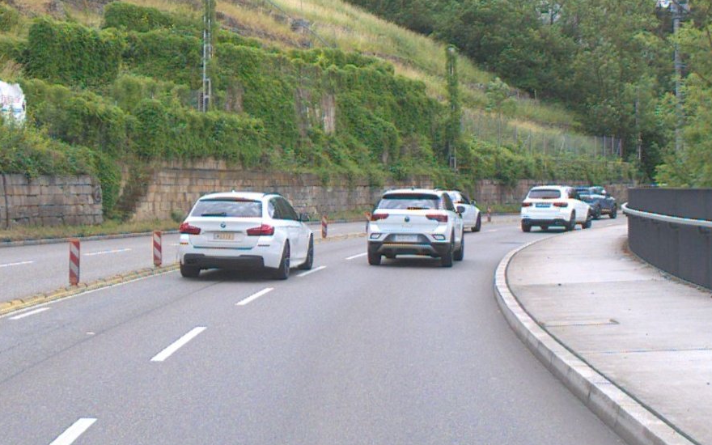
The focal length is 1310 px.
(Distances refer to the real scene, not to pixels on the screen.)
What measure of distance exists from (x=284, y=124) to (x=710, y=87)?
3153cm

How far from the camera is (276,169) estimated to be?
182 ft

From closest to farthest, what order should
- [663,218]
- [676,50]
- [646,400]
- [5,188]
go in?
1. [646,400]
2. [663,218]
3. [676,50]
4. [5,188]

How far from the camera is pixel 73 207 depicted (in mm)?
37952

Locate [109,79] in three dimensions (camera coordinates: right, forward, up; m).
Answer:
(-9.05, 47.44, 4.99)

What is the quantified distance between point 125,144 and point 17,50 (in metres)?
4.87

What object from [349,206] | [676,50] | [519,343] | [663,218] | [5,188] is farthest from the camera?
[349,206]

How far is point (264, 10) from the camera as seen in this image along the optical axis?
78060 millimetres

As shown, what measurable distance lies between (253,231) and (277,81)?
3801 centimetres

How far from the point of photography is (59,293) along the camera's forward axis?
1817 cm

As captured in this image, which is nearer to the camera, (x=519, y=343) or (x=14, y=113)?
(x=519, y=343)

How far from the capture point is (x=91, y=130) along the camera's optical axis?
40.9 metres

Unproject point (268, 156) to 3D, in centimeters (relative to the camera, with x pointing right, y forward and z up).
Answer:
(-371, 5496, 265)

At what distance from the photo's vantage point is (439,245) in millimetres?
26689

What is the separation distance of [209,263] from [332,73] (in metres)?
44.4

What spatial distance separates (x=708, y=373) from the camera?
10.2 metres

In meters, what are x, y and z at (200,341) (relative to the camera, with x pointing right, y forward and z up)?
(-1.62, 13.49, -1.17)

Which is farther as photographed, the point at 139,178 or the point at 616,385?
the point at 139,178

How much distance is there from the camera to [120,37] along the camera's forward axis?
47.7 meters

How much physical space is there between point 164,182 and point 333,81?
21.9 meters

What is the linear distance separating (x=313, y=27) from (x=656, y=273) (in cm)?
6006

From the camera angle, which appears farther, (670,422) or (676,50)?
(676,50)

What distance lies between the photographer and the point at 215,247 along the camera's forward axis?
21.4 m
